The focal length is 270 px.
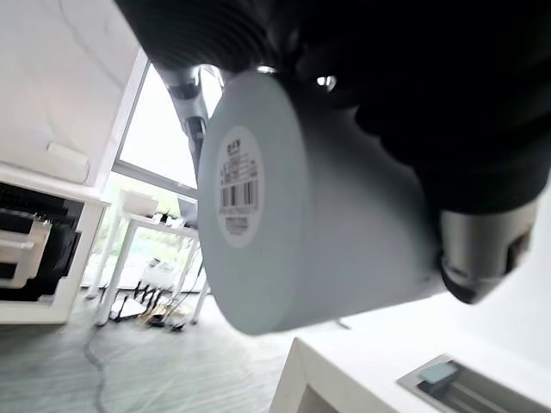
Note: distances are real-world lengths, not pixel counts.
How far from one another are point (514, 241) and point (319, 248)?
0.052 metres

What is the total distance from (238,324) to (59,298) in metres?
1.757

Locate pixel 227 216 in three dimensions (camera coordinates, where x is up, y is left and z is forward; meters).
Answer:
(0.002, 0.017, 0.088)

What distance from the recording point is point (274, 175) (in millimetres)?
68

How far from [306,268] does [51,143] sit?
2097 mm

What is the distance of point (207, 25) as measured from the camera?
2.53 inches

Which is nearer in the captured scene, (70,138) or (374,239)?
(374,239)

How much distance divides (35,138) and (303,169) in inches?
82.75

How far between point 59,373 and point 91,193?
90.9cm

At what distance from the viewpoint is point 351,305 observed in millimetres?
73

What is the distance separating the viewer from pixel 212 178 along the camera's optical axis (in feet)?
0.314

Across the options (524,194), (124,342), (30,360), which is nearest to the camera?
(524,194)

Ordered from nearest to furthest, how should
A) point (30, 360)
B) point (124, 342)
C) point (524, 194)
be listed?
point (524, 194)
point (30, 360)
point (124, 342)

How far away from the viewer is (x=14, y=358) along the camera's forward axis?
3.970 ft

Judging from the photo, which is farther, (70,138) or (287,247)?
(70,138)

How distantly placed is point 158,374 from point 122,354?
241 mm

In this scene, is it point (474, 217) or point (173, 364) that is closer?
point (474, 217)

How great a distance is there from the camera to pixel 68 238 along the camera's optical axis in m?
1.358

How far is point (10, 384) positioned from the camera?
1094 millimetres

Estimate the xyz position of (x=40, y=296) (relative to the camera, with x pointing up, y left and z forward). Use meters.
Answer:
(-0.368, 1.206, 1.347)

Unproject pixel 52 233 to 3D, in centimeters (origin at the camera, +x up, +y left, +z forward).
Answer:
(-5.2, 110.9, 130.7)

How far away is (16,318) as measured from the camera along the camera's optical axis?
1.279 m

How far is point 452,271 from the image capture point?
0.082m
